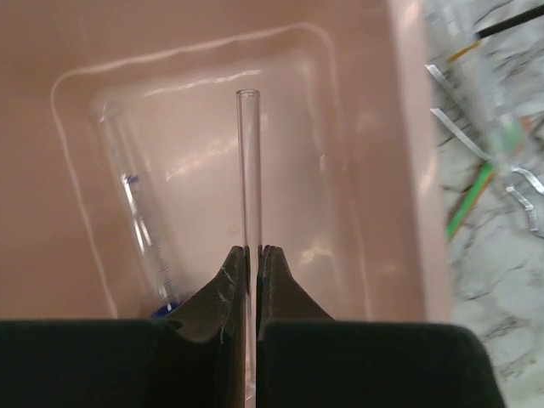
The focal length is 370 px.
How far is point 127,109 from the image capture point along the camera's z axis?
273 mm

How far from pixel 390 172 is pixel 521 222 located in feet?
0.628

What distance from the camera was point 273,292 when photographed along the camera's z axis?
9.3 centimetres

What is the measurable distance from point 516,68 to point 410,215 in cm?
19.6

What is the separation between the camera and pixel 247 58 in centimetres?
24.2

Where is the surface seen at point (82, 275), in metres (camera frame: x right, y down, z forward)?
(-0.129, 0.049, 0.250)

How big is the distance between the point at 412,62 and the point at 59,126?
221mm

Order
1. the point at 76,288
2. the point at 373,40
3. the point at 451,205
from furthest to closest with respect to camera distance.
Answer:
the point at 451,205
the point at 76,288
the point at 373,40

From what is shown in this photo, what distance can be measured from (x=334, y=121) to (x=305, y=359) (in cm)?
23.8

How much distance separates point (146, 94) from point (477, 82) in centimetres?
23.9

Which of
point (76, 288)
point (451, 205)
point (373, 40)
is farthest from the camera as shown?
point (451, 205)

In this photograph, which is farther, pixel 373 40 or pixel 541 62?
pixel 541 62

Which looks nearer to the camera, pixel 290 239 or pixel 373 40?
pixel 373 40

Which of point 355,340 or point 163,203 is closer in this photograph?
point 355,340

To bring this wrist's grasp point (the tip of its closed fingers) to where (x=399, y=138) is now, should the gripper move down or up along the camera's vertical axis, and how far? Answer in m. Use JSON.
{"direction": "up", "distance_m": 0.045}

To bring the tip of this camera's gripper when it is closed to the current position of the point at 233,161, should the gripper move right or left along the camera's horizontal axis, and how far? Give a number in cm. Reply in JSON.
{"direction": "left", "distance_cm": 2.4}

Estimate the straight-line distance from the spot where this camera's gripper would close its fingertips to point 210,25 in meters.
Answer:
0.121

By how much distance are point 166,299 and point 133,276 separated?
1.30 inches

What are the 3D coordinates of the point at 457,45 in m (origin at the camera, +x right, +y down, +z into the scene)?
(0.131, -0.112, 0.257)

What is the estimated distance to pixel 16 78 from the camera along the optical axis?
0.203 m

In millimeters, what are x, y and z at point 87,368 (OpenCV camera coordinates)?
(-16, 14, 31)

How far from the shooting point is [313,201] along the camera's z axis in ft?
0.920

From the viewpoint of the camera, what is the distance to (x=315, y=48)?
0.755ft

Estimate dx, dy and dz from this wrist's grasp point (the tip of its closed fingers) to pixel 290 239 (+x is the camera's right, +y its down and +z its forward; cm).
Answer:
(1.9, 0.7, 13.8)

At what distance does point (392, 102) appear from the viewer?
0.449 ft

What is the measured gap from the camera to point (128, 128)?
276mm

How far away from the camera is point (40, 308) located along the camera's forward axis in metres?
0.212
